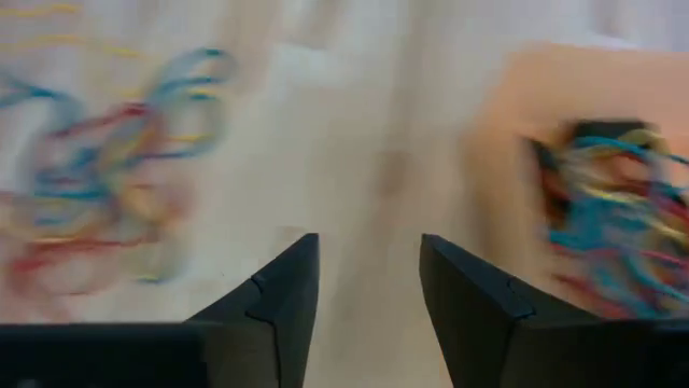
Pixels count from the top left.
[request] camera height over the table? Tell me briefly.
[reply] The lens's height over the table is 205 mm.
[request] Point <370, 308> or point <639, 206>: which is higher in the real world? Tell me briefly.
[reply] The one that's higher is point <639, 206>.
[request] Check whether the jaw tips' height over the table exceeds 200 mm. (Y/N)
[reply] N
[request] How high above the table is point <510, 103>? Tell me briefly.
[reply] Relative to the table, the height of point <510, 103> is 32 mm.
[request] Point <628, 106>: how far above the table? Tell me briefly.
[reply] Point <628, 106> is 32 mm above the table.
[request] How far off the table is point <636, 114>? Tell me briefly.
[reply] Measured up from the table, point <636, 114> is at 25 mm.
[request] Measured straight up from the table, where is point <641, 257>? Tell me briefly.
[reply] Measured up from the table, point <641, 257> is at 22 mm.
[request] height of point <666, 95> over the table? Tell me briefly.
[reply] Point <666, 95> is 41 mm above the table.
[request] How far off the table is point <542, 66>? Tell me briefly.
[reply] Point <542, 66> is 60 mm above the table.
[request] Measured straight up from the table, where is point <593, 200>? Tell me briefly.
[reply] Relative to the table, the height of point <593, 200> is 21 mm.
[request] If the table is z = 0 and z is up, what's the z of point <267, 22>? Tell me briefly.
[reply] Measured up from the table, point <267, 22> is at 0 mm.
